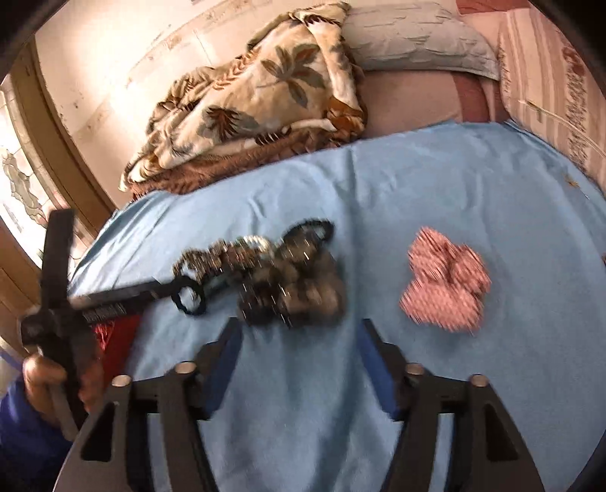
Of the two, the spot at (258,419) and the spot at (217,79), the farther is the spot at (217,79).
Of the two, the spot at (155,231) and the checked scrunchie near (447,288), the farther is the spot at (155,231).
Of the two, the spot at (477,149) and the spot at (213,201), the farther is the spot at (213,201).
The actual distance between the checked scrunchie near (447,288) and the spot at (213,201) is close to 451 millimetres.
The real-world distance between the spot at (369,415) and the spot at (217,79) is approximately 784 millimetres.
distance from the spot at (411,360) to the spot at (258,419) is roughly 122 millimetres
Measured from the camera, the spot at (411,360) is 142 millimetres away.
